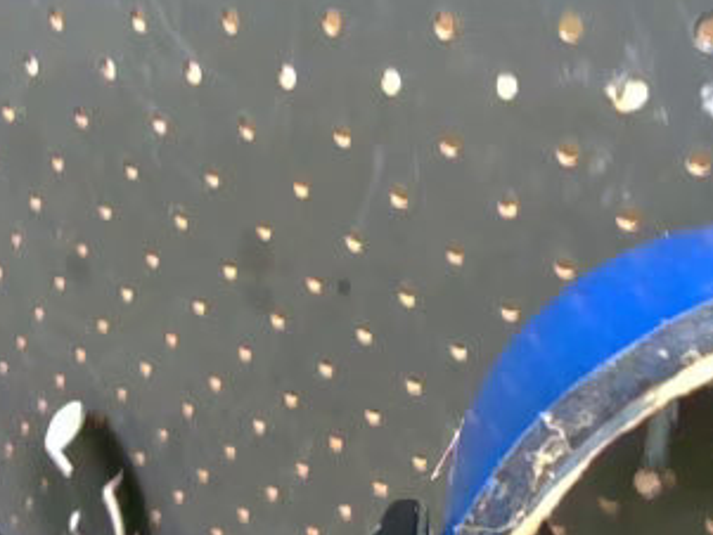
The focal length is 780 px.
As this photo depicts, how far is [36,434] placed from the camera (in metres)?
0.304

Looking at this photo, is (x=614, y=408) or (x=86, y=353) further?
(x=86, y=353)

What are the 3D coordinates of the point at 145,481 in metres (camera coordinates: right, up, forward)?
(-0.074, -0.077, 0.288)

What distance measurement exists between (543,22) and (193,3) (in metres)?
0.085

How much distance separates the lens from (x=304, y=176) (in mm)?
198

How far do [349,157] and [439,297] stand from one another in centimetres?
4.1

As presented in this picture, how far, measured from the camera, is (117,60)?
20.9 centimetres

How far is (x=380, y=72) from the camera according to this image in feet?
0.578

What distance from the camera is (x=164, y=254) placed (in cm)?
23.2

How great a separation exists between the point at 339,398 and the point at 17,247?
115mm

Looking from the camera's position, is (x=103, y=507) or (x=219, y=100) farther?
(x=103, y=507)

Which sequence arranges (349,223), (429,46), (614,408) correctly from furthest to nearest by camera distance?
(349,223)
(429,46)
(614,408)

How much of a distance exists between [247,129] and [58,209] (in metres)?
0.077

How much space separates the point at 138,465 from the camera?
0.285 meters

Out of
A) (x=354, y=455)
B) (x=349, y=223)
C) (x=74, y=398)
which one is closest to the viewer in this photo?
(x=349, y=223)

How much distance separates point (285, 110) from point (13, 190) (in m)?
0.103

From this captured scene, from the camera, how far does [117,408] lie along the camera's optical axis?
0.275 meters

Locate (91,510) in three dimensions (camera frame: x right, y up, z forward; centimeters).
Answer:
(-9.2, -8.6, 28.6)

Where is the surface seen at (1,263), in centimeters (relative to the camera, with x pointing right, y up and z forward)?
(-11.3, 0.1, 26.6)

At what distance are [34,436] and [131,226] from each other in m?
0.118

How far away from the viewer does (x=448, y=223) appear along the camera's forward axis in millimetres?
185

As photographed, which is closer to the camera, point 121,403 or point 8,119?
point 8,119

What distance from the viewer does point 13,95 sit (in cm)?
23.1
